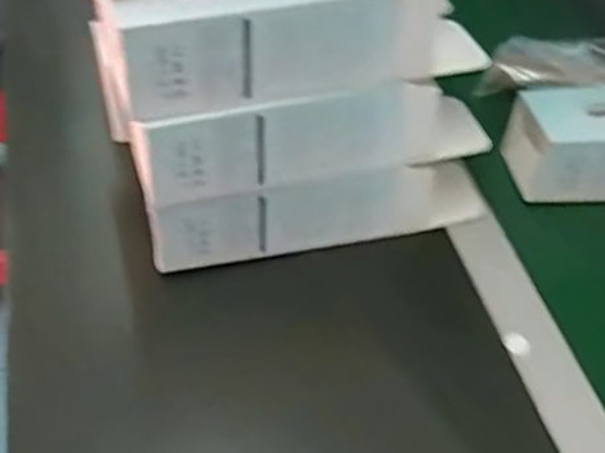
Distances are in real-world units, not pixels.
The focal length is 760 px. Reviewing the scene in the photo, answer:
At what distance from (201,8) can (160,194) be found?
11.6 centimetres

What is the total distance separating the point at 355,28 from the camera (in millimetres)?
437

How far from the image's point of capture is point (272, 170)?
468 mm

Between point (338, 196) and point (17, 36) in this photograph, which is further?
point (17, 36)

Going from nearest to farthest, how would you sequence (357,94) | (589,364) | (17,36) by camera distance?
1. (357,94)
2. (589,364)
3. (17,36)

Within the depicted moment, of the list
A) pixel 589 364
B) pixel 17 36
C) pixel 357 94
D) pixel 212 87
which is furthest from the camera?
pixel 17 36

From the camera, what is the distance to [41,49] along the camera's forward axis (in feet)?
3.19

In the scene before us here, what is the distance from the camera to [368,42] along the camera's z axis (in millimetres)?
446

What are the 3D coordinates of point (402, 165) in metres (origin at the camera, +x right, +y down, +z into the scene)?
(0.066, -0.041, 0.503)

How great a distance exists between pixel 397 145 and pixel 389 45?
2.73 inches

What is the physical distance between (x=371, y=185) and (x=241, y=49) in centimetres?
14.0

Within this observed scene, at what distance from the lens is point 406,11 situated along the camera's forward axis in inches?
17.48

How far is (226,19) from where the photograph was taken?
0.40 m

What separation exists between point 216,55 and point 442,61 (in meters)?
0.15

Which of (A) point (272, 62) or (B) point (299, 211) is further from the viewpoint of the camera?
(B) point (299, 211)

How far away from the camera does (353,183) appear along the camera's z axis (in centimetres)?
49.8

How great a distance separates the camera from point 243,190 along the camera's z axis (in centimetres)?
46.9

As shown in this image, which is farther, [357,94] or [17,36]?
[17,36]

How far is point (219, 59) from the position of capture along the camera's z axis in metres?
0.41

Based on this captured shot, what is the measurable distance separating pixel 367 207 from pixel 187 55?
17.5cm

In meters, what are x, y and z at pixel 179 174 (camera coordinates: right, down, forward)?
(-0.072, -0.031, 0.445)

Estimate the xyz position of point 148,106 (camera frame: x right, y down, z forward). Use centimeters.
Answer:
(-8.5, -6.7, 41.6)
